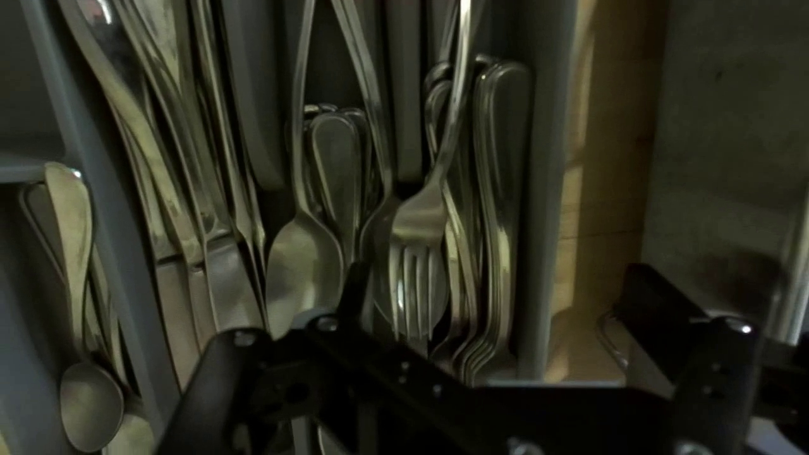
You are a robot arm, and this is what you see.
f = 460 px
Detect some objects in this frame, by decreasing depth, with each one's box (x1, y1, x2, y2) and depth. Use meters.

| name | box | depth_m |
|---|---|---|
| silver spoon | [44, 162, 124, 452] | 0.228 |
| silver spoon | [332, 0, 401, 308] | 0.212 |
| silver fork | [389, 0, 473, 320] | 0.208 |
| silver spoon | [265, 0, 344, 338] | 0.207 |
| silver spoon | [20, 183, 116, 447] | 0.202 |
| silver spoon | [310, 113, 362, 266] | 0.201 |
| gray cutlery tray | [0, 0, 576, 454] | 0.197 |

